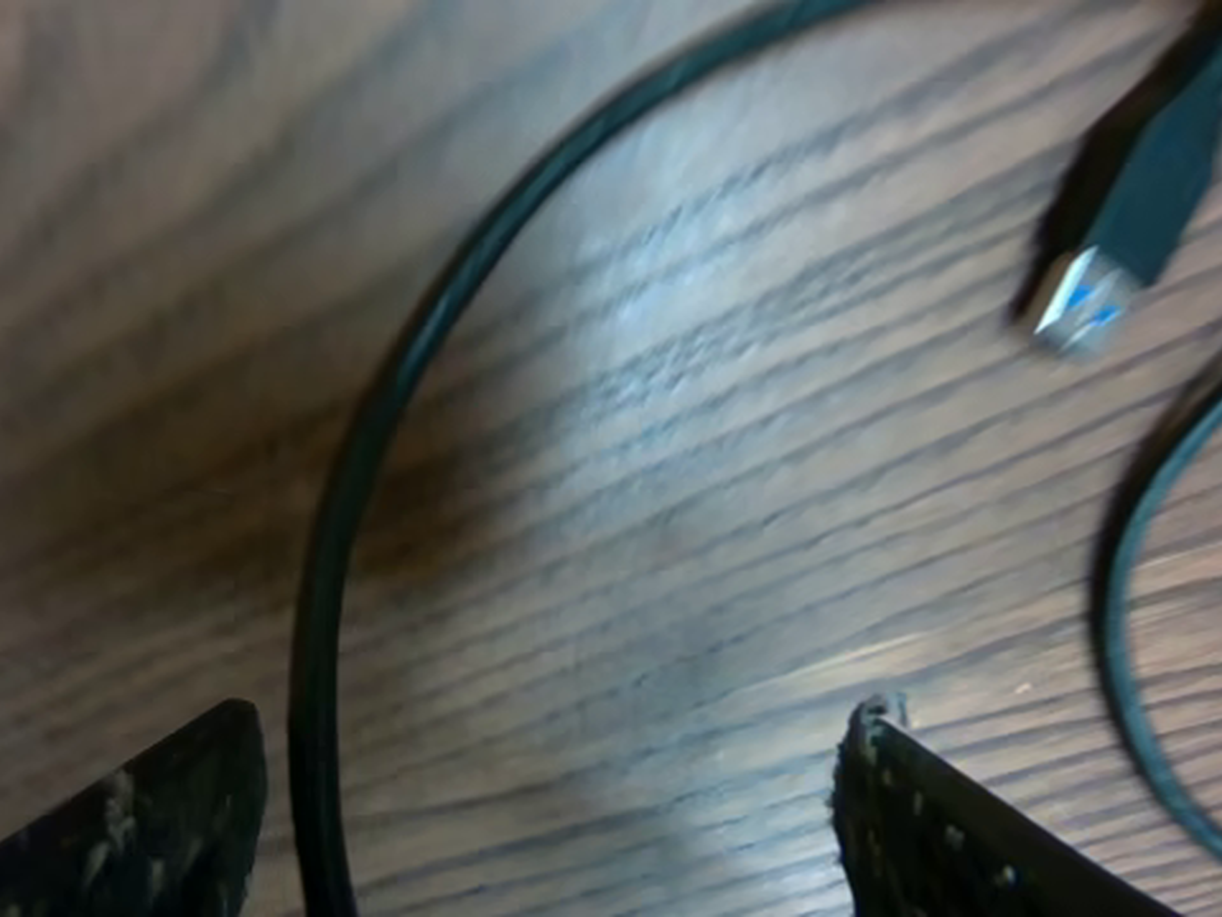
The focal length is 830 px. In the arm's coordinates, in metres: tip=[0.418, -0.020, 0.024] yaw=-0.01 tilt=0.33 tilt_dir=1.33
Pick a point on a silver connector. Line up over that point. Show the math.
Silver connector: pixel (1088, 291)
Spot straight below the gripper: (540, 648)
Offset right in the image ≈ 0.078 m
Offset up in the image ≈ 0.055 m
Image right, in the arm's axes = (cos(yaw), sin(yaw)) = (cos(-0.01), sin(-0.01)) = (1.000, -0.010)
Image up, in the arm's axes = (-sin(yaw), cos(yaw)) = (0.010, 1.000)
Move = offset right × image right + offset up × image up = 0.078 × (1.000, -0.010) + 0.055 × (0.010, 1.000) = (0.079, 0.054) m
Goal = tip + move = (0.418, -0.020) + (0.079, 0.054) = (0.497, 0.034) m
Length of the move = √(0.079² + 0.054²) = 0.096 m
Already lined up (within 0.02 m)? 0.096 ≥ 0.02, so no
